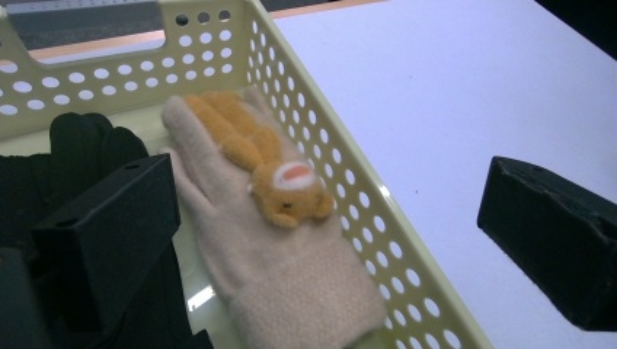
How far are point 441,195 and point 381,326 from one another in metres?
0.132

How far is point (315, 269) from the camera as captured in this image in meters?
0.172

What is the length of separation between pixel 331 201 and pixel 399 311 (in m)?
0.070

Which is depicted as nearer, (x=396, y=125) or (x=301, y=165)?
(x=301, y=165)

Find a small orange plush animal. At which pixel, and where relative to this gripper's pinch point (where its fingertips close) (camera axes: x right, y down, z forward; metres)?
(265, 165), offset (-0.030, -0.001, 0.078)

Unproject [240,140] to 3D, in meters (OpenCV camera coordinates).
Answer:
(-0.043, -0.022, 0.199)

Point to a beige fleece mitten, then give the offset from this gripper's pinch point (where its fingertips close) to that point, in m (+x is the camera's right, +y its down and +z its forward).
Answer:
(269, 255), offset (-0.026, 0.049, 0.065)

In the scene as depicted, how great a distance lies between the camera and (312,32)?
1.160 feet

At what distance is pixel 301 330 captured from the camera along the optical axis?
0.512ft

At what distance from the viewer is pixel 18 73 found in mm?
188

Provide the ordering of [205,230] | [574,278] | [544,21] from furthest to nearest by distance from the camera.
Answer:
1. [544,21]
2. [205,230]
3. [574,278]

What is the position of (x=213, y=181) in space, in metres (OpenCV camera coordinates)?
(-0.059, 0.004, 0.194)

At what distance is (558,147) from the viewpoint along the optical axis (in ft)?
1.104

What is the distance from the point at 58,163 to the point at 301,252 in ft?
0.485

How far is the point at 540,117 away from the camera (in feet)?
1.181

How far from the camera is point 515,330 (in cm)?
22.1

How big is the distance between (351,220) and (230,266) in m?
0.073

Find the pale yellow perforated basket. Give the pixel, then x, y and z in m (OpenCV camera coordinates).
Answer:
(349, 211), at (0.024, 0.021, 0.185)

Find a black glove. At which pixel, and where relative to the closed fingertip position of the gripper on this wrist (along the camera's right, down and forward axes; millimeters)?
[80,146], offset (-143, -13, 83)

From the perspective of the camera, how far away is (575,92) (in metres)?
0.405
